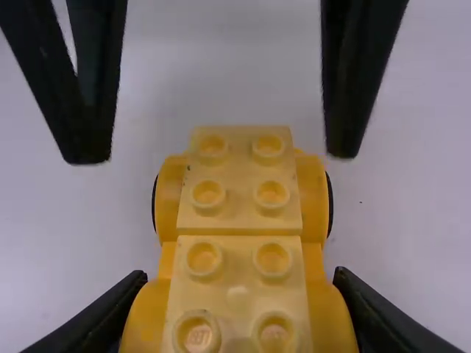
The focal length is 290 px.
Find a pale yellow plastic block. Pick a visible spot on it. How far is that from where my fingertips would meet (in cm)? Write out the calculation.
Where the fingertips would meet: at (238, 285), depth ≈ 9.5 cm
Pale yellow plastic block: at (238, 296), depth ≈ 6.5 cm
Ahead = object depth - fingertip depth = 6.5 - 9.5 = -3.0 cm
Right of the fingertips ≈ 0.0 cm
Down from the fingertips ≈ -0.9 cm
Straight-line distance = √(ahead² + right² + down²) = √((-3.0)² + 0.0² + (-0.9)²) = 3.1 cm
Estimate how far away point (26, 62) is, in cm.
6.1
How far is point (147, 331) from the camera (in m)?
0.066
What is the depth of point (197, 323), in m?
0.062
